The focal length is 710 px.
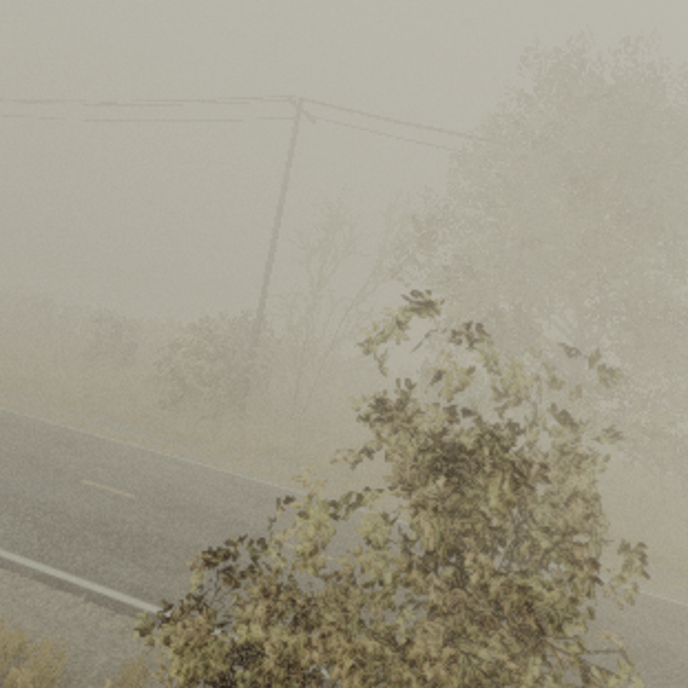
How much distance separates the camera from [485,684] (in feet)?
27.9

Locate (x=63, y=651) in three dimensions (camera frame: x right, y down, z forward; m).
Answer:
(-4.24, 4.53, 11.63)

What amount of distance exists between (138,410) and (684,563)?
58.3ft

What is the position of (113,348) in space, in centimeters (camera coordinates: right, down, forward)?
(-1015, -3, 3187)

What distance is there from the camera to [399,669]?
7353 millimetres

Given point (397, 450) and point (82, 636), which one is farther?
point (82, 636)

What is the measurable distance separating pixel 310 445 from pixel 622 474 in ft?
39.8

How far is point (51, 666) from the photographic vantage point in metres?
11.2

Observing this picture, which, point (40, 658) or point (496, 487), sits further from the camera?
point (40, 658)

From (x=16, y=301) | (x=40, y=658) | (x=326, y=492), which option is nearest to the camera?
(x=40, y=658)

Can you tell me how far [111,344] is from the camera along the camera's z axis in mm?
32416

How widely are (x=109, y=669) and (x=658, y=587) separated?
12.8 meters

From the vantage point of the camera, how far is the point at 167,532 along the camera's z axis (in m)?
15.7

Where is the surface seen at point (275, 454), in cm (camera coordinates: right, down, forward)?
(-210, 323, 2265)

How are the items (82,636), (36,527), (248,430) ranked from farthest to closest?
(248,430), (36,527), (82,636)

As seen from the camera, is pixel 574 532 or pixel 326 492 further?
pixel 326 492

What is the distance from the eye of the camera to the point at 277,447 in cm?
2394

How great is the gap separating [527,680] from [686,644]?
928cm

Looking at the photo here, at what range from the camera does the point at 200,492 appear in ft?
60.1

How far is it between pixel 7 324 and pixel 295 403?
19.0 m

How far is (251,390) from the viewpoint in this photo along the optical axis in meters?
29.2
